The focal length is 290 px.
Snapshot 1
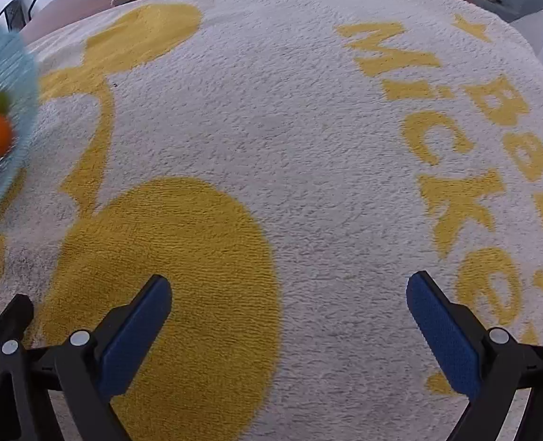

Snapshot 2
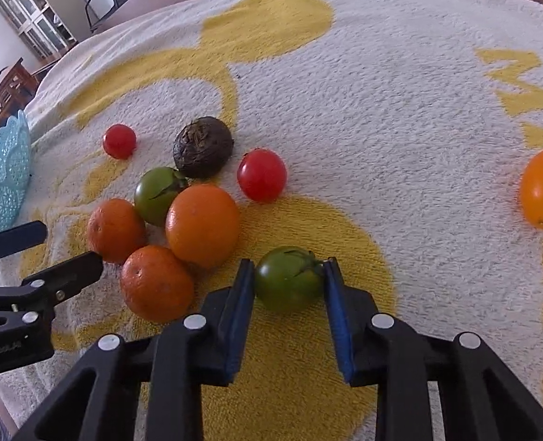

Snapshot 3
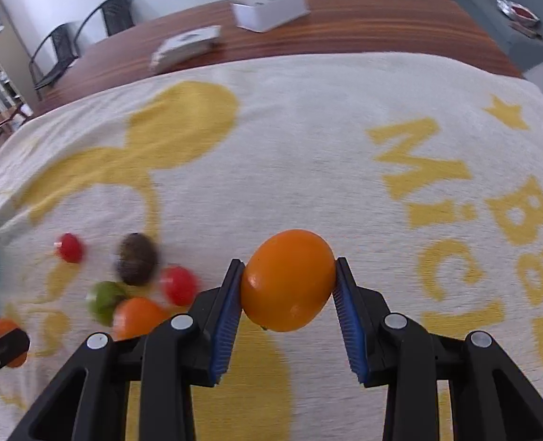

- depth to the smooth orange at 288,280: 0.101 m
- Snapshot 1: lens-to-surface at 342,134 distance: 0.155 m
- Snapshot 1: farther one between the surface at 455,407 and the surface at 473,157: the surface at 473,157
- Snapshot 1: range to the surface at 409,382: 0.101 m
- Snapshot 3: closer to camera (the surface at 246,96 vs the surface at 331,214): the surface at 331,214
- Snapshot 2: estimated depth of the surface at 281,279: 0.108 m
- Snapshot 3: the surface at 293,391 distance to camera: 0.149 m
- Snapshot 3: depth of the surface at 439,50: 0.285 m
